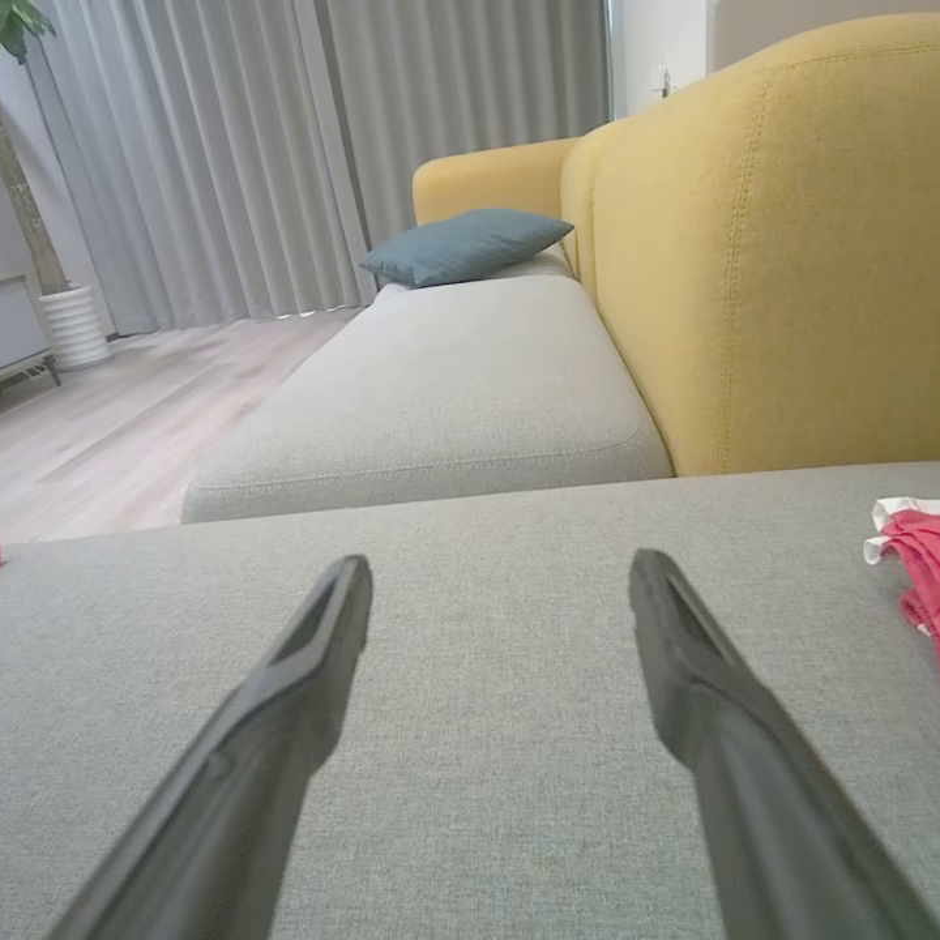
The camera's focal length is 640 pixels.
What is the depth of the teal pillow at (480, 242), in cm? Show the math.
Physical span ≈ 52.6 cm
Edge pixels: (376, 274), (557, 219)
Span in the image = √((557 − 376)² + (274 − 219)²) = 189 px
Distance from the camera = focal length × physical span / span in the image = 640 × 52.6 / 189 = 178.1 cm
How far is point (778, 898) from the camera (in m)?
0.061
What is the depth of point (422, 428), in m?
0.725
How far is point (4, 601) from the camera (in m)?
0.460
